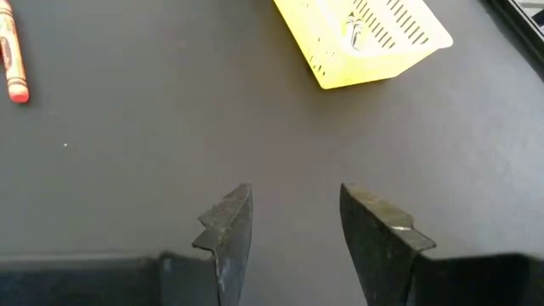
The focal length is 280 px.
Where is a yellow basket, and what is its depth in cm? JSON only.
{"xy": [365, 38], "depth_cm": 28.9}
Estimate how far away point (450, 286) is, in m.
0.050
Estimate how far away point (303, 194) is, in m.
0.196
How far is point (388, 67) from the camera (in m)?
0.236
